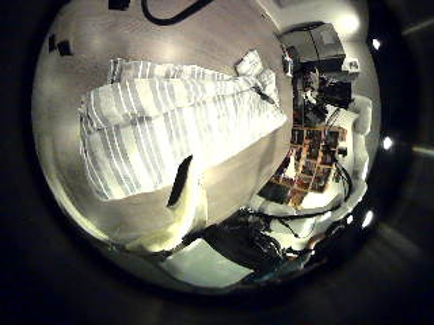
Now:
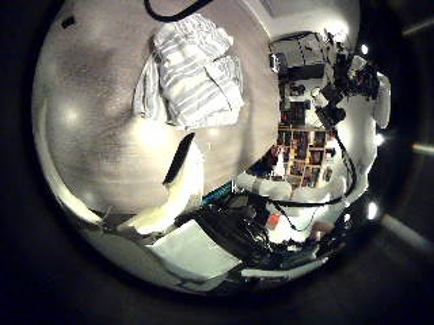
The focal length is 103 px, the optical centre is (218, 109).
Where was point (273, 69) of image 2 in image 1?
[287, 74]
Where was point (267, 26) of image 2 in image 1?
[276, 16]
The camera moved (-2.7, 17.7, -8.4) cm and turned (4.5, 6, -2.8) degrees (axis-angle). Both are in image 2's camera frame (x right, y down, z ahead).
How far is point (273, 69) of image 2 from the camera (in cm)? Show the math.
Same point in image 1: (287, 74)
Lens distortion: too large to triangulate
Depth by eye ≈ 86.6 cm
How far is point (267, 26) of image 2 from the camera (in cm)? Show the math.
Same point in image 1: (276, 16)
Lens distortion: too large to triangulate
Depth by eye ≈ 157.7 cm
